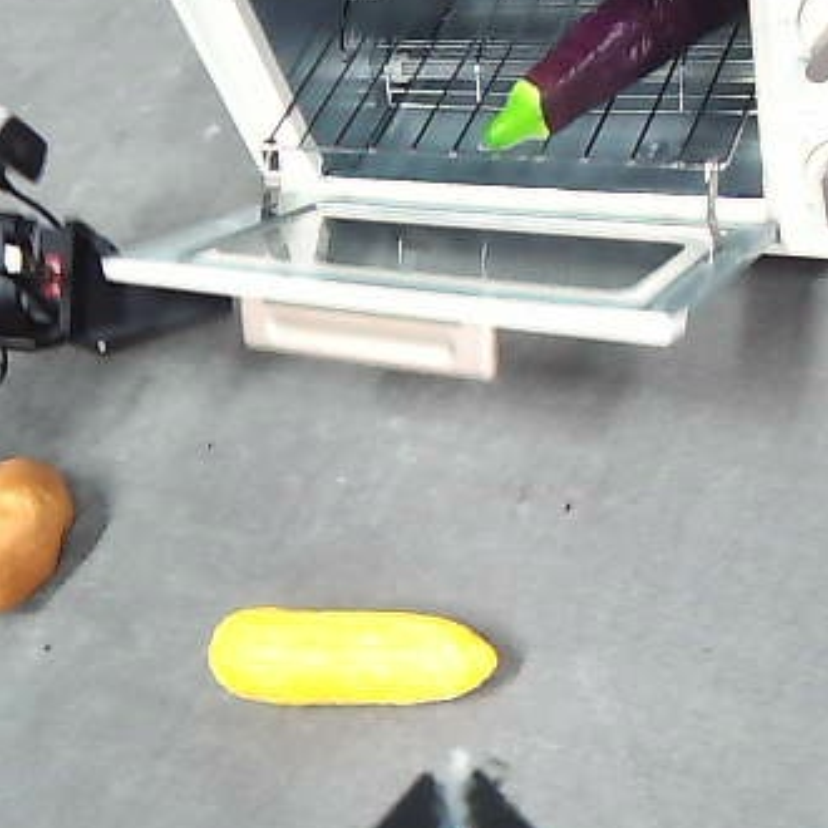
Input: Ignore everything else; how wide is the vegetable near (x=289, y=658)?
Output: 1.6 inches wide.
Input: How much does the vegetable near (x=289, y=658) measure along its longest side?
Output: About 5.2 inches, I think.
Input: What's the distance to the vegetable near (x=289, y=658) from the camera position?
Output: Estimated at 19.8 inches.
